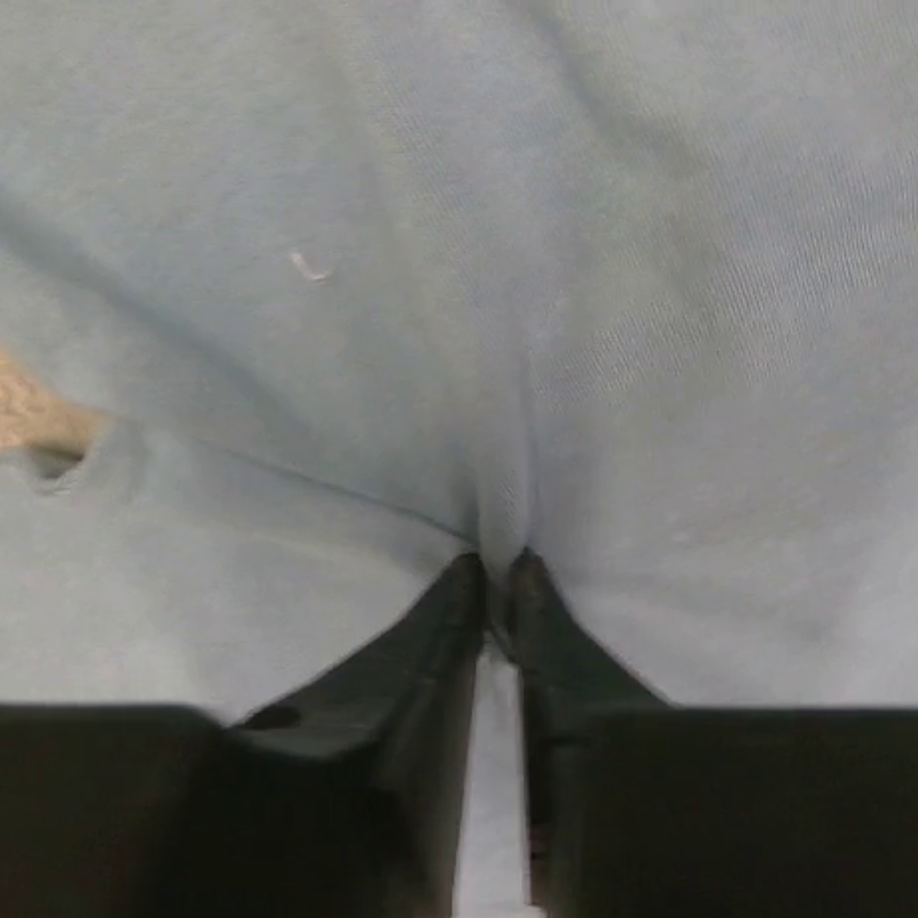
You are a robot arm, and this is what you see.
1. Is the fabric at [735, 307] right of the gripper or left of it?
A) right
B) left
A
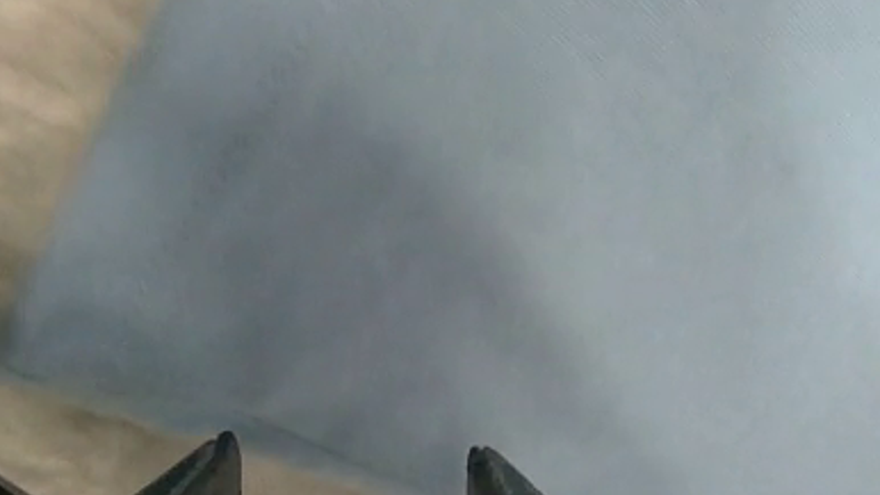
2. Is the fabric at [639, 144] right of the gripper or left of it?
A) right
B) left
A
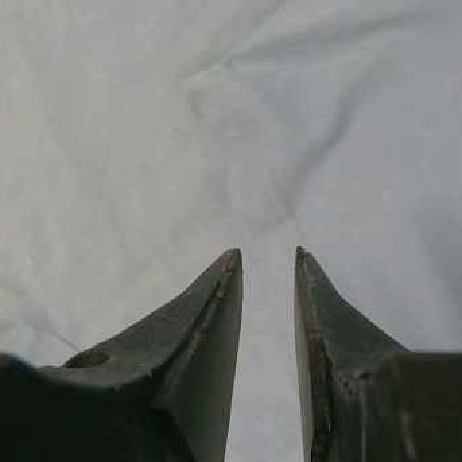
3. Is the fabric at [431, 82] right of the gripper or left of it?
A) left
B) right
B
